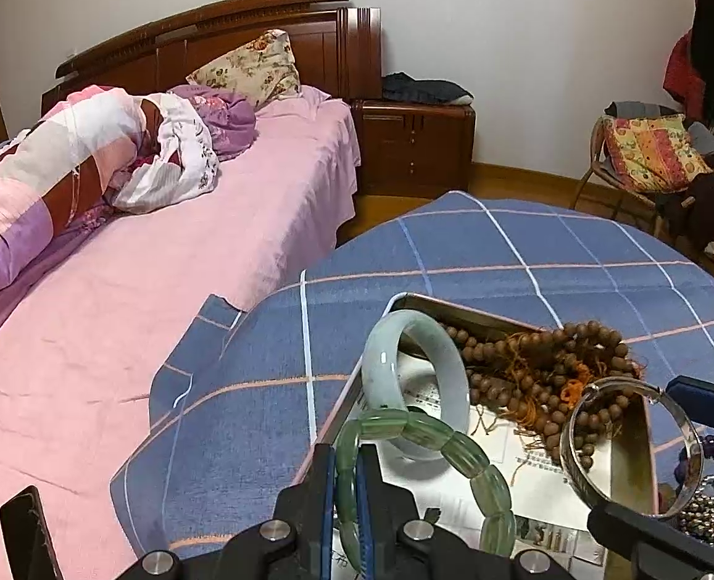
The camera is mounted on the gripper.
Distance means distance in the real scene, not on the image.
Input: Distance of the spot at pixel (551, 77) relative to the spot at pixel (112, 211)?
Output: approximately 2056 millimeters
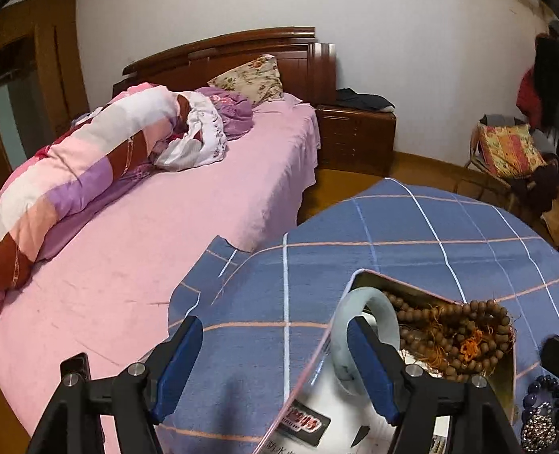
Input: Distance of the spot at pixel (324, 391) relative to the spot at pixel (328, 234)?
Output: approximately 161 millimeters
